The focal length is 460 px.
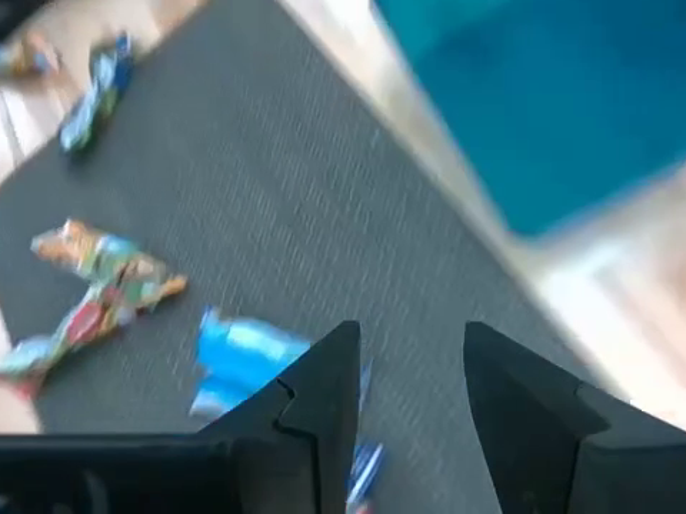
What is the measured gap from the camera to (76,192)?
423mm

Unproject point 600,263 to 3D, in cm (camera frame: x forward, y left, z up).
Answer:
(26.3, -15.2, -0.4)

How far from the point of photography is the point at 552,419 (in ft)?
0.207

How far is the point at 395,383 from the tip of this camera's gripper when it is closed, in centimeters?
19.0

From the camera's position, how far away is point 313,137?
351 millimetres

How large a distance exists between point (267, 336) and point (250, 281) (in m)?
0.048

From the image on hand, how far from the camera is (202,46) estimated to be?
0.412m

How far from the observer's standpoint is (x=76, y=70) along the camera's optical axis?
462 millimetres

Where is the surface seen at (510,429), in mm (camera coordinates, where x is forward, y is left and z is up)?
(78, -29, -30)

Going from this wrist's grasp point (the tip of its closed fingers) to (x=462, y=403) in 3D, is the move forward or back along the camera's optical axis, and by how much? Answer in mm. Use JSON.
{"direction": "forward", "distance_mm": 163}

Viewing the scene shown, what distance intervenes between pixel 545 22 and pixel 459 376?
9.52 inches

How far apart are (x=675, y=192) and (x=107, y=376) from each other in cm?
40.9

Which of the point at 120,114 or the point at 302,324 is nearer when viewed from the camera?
the point at 302,324

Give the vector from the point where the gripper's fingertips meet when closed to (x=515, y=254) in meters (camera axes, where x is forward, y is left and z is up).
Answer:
(0.173, -0.090, 0.020)

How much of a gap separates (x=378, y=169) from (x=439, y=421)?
172mm

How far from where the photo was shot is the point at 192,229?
0.370 metres

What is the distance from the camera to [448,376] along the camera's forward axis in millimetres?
278

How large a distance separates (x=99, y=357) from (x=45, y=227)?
140 millimetres

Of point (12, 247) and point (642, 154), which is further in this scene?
point (12, 247)

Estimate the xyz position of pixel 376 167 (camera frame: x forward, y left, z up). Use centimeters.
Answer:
(32.7, -2.4, 6.3)

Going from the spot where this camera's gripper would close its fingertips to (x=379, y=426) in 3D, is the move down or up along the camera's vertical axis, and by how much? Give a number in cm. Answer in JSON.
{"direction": "down", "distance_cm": 8.5}

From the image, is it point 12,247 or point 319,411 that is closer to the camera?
point 319,411

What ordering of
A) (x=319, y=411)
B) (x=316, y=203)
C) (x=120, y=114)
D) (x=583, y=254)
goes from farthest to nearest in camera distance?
1. (x=120, y=114)
2. (x=316, y=203)
3. (x=583, y=254)
4. (x=319, y=411)

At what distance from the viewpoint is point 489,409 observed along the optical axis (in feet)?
0.286

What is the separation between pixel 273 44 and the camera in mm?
386

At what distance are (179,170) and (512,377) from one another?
1.192ft

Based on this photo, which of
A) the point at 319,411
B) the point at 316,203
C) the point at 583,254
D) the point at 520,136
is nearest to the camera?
the point at 319,411
